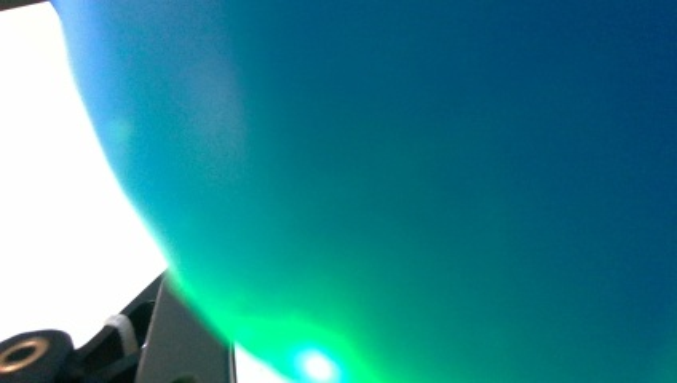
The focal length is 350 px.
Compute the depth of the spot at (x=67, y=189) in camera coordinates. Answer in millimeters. That's 207mm.
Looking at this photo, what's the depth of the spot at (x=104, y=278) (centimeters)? About 17.0cm from the camera.
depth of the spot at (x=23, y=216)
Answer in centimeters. Approximately 19.5cm.
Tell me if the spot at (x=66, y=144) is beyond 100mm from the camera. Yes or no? yes
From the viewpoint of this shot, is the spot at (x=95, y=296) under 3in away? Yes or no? no
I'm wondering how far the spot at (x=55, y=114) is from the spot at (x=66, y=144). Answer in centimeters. Roughly 4.1cm in a straight line.
